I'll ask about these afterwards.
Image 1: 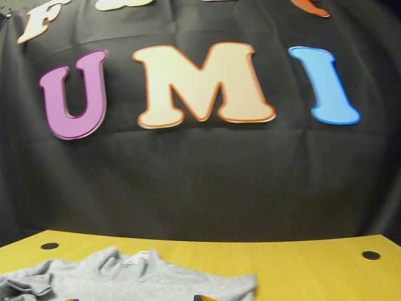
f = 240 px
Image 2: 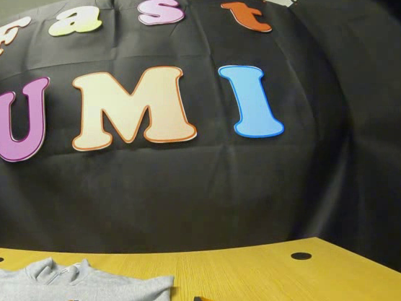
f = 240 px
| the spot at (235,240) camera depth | 26.4 in. |
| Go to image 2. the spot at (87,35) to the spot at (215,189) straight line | 32.0 in. |
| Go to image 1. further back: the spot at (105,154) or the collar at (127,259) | The spot at (105,154). |
